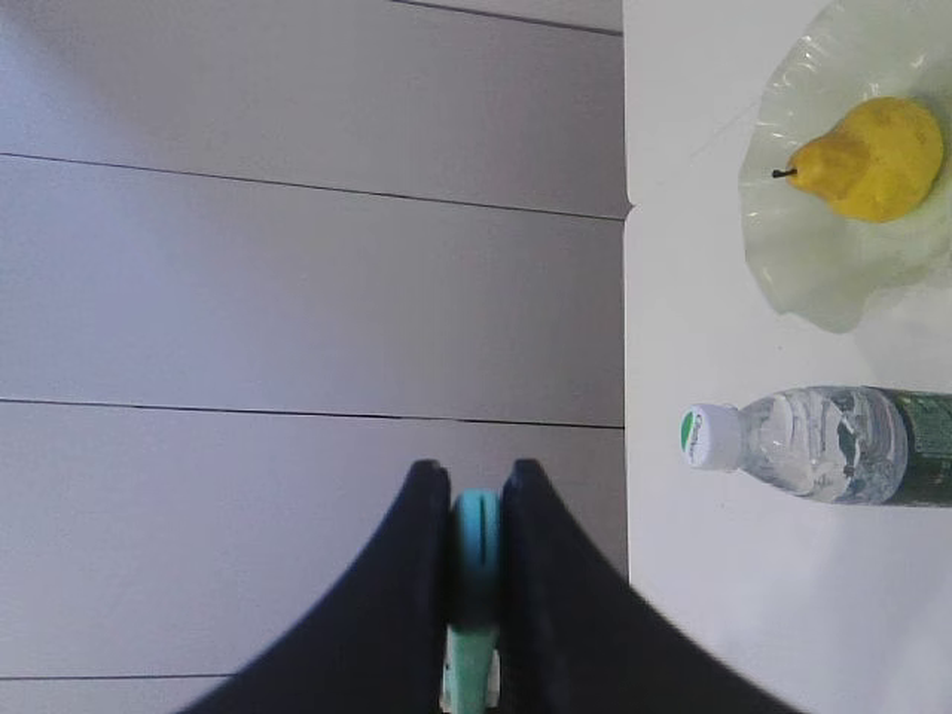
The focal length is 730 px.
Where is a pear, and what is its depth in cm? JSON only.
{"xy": [869, 156], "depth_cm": 44.0}
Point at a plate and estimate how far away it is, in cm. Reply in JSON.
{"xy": [811, 261], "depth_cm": 52.4}
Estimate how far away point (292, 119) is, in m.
1.438
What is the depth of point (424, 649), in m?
0.070
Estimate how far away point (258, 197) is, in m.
1.409
